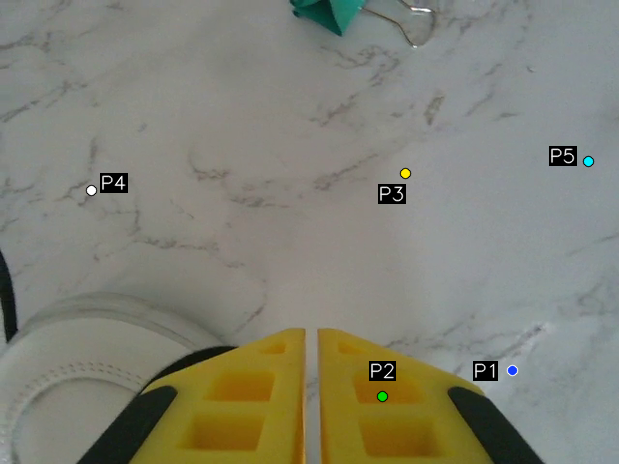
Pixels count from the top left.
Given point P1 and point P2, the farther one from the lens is point P1.
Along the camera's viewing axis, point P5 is 16.8 centimeters out.
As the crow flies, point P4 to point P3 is 13.5 centimeters.
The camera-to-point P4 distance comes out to 16.0 centimeters.
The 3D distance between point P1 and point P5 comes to 9.9 centimeters.
